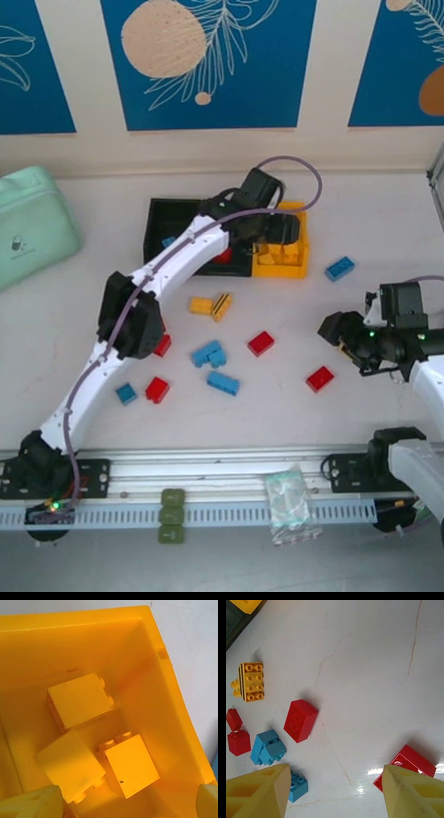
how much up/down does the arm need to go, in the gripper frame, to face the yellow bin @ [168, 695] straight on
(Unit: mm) 27 up
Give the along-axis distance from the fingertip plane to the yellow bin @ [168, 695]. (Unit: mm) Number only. 56
